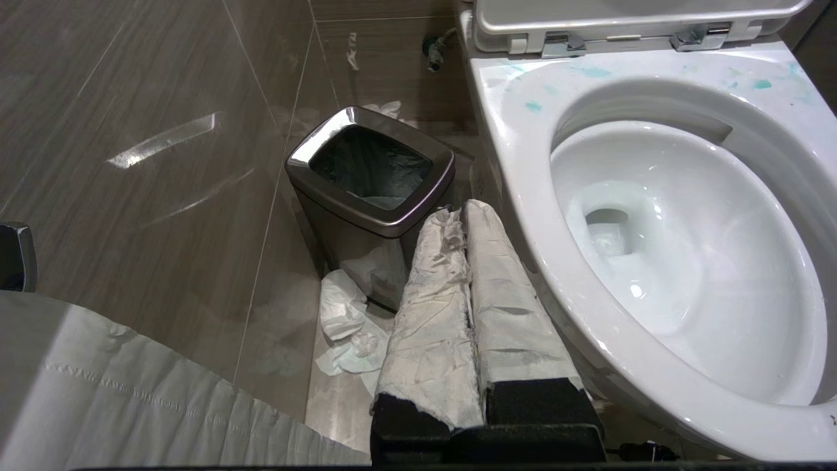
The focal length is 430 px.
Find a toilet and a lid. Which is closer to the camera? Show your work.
Toilet: at (655, 174), depth ≈ 58.4 cm
Lid: at (556, 28), depth ≈ 49.4 cm
Compare the depths: 49.4 < 58.4
Closer: lid
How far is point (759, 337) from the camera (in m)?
0.44
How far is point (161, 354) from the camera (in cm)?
20.5
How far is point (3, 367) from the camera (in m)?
0.14
